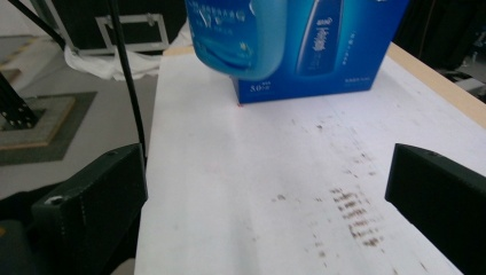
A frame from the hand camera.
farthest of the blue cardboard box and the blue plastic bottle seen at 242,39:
The blue cardboard box.
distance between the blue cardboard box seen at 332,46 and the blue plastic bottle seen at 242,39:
25.6 centimetres.
